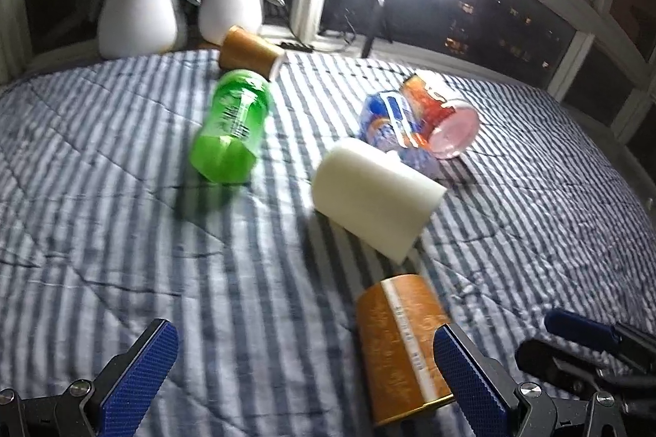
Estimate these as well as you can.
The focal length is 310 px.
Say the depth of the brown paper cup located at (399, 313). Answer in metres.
Looks like 0.171 metres.
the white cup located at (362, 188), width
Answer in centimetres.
The white cup located at (362, 188): about 9.2 centimetres.
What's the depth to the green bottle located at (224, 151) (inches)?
Around 9.9 inches.
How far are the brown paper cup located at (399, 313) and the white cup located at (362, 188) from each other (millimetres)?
About 98 millimetres.
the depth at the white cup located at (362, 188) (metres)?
0.227 metres, roughly.
